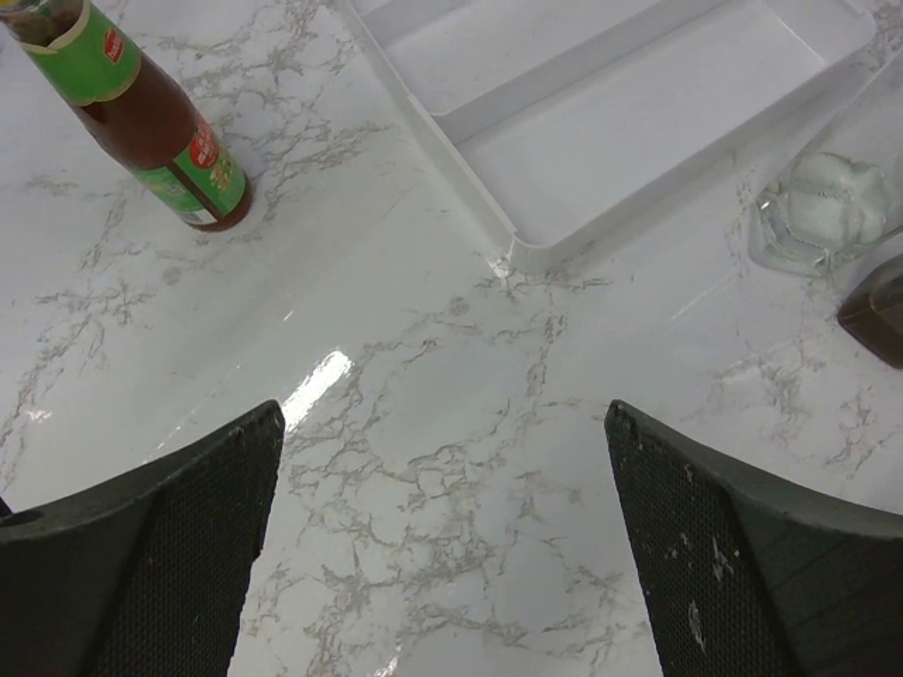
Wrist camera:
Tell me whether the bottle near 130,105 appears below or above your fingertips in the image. above
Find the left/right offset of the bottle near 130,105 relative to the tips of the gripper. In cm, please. left: 15.0
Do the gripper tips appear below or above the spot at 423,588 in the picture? above
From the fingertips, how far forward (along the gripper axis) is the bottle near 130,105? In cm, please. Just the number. 17.6
